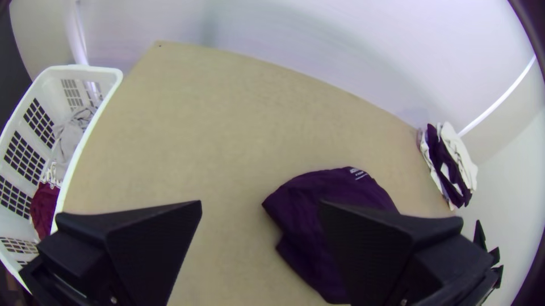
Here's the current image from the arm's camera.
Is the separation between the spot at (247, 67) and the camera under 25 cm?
No

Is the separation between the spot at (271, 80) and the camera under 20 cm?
No

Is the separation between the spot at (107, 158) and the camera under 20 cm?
No

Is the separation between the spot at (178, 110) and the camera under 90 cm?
Yes

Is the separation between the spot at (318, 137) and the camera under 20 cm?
No

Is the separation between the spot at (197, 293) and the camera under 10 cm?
No

